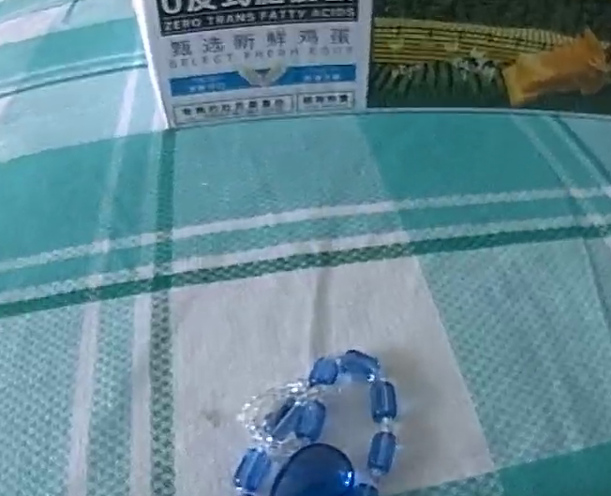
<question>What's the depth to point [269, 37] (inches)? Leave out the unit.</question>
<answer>8.6</answer>
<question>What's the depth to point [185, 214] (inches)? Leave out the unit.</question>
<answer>7.7</answer>
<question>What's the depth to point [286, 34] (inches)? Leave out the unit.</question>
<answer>8.6</answer>
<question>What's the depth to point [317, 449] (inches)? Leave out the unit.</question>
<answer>4.9</answer>
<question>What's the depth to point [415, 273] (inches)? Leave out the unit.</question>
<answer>6.8</answer>
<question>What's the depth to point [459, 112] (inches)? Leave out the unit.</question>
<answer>9.9</answer>
